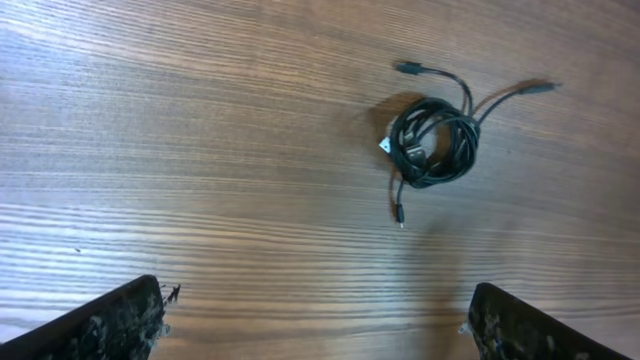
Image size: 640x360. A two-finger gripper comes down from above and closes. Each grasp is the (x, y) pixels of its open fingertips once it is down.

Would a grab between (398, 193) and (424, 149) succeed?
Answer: Yes

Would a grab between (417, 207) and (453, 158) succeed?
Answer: No

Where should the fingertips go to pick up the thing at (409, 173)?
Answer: [[389, 182], [423, 146]]

